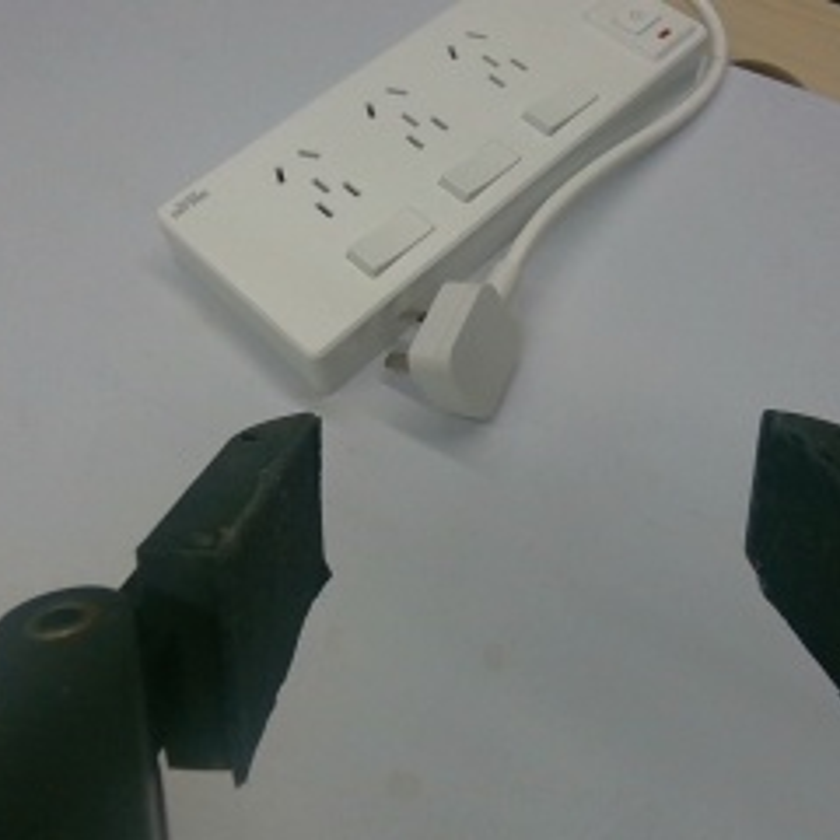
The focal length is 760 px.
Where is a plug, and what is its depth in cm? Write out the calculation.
Position in the image: (460, 358)
Endpoints: (429, 402), (504, 301)
Size in the image = √((504 - 429)² + (402 - 301)²) = 126 px
Physical size ≈ 4.0 cm
Distance = focal length · physical size / size in the image = 760 · 4.0 / 126 = 24.1 cm
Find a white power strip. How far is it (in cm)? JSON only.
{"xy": [362, 208], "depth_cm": 26.3}
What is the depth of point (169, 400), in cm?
25.8
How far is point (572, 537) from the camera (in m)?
0.239
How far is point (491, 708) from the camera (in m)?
0.217
